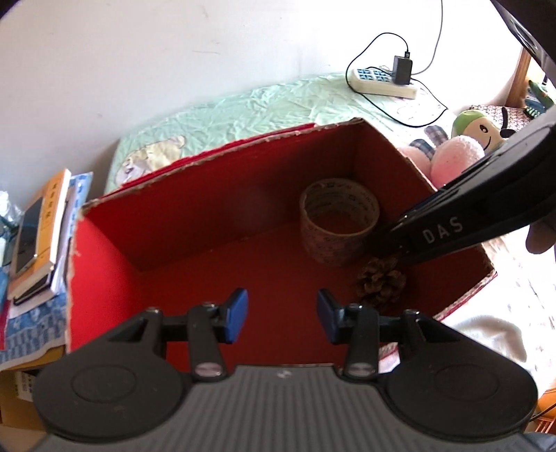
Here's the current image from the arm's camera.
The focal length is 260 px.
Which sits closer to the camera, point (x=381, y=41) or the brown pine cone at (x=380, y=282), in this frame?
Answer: the brown pine cone at (x=380, y=282)
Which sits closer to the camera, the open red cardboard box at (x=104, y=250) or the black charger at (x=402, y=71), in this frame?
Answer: the open red cardboard box
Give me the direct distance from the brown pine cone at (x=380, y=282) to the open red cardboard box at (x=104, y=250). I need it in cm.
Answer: 27.4 centimetres
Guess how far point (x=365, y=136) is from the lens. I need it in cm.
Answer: 23.9 centimetres
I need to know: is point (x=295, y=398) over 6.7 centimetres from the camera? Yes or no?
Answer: no
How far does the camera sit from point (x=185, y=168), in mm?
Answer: 206 millimetres
